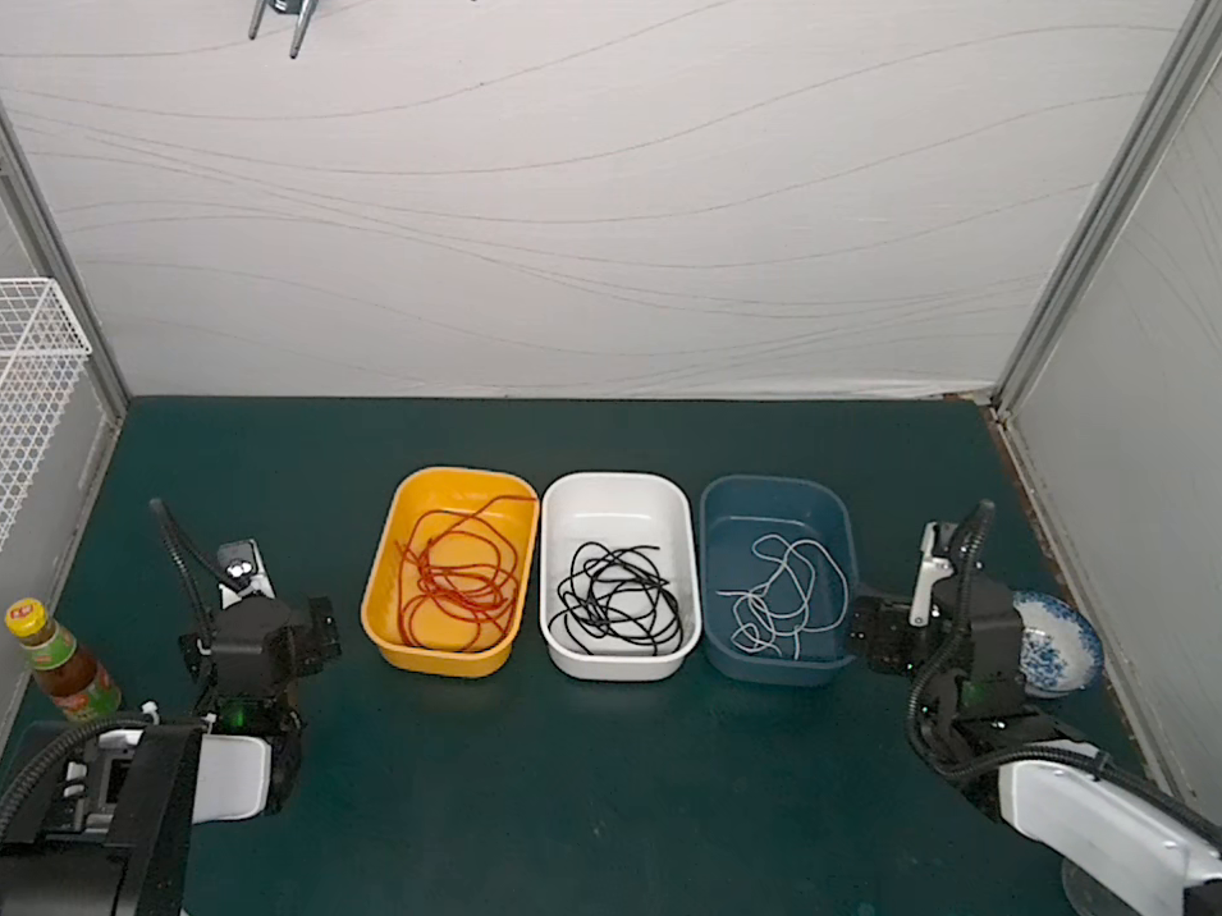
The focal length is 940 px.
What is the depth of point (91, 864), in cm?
46.6
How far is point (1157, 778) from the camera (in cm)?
93.0
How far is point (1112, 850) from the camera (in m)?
0.540
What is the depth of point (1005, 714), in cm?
69.8
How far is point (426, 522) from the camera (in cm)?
107.6
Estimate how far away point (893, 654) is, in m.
0.826
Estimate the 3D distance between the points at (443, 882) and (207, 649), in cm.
31.2
